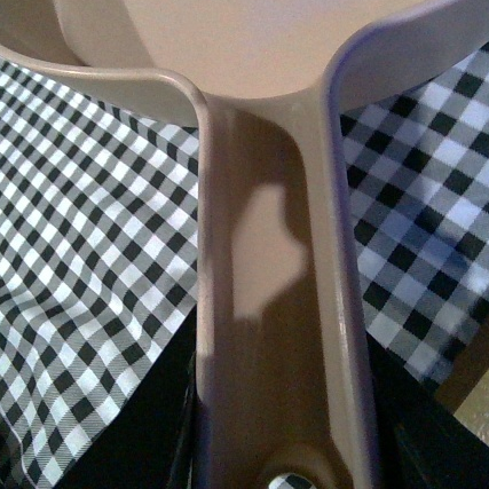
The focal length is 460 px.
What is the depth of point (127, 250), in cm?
27.2
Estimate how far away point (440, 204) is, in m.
0.207
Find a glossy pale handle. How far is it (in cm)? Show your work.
Location: (286, 405)
Edges: (199, 291), (356, 291)
Size in pixels = 356 - 199 = 157 px
Physical size ≈ 2.7 cm
Depth = focal length · physical size / size in pixels = 460 · 2.7 / 157 = 7.9 cm
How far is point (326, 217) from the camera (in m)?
0.082
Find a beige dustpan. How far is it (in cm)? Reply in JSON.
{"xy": [245, 39], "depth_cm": 18.6}
